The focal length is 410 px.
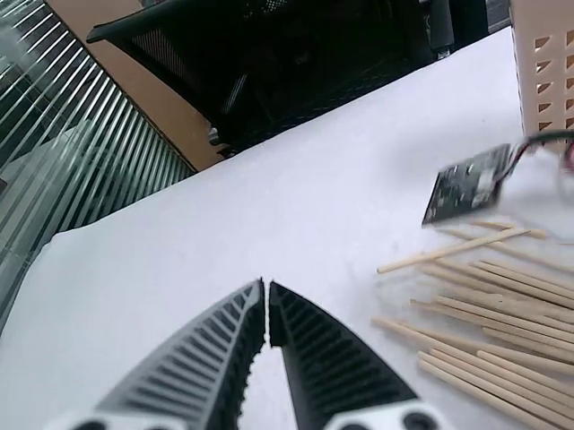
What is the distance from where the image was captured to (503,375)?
0.765 ft

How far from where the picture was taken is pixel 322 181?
16.59 inches

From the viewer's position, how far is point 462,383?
240 mm

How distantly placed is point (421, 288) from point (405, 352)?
0.048 m

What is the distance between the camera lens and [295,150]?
47.8 centimetres

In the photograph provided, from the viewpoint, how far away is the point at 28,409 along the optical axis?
412 millimetres

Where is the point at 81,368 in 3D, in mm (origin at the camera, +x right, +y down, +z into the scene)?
(-201, 161, 417)

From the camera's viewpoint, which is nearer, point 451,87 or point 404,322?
point 404,322

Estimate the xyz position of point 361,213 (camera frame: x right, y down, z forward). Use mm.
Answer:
(75, 3, 365)

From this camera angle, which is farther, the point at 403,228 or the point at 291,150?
the point at 291,150

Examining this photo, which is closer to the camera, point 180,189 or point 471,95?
point 471,95

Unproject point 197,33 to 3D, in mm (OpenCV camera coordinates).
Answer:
(-133, -294, 678)

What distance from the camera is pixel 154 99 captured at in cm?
94.0

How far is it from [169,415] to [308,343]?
1.56 inches

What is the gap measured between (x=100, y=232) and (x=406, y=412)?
0.561 meters

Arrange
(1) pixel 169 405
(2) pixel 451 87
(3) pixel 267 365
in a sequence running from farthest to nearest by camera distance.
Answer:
(2) pixel 451 87 > (3) pixel 267 365 > (1) pixel 169 405

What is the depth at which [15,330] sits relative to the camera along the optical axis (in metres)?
0.521

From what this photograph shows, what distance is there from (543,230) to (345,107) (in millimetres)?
268

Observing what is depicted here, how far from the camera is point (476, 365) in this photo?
24.2 cm

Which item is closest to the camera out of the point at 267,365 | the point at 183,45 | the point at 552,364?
the point at 552,364

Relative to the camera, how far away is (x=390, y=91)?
46.1 cm

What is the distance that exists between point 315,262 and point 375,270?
57 mm

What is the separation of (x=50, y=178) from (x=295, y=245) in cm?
58.1
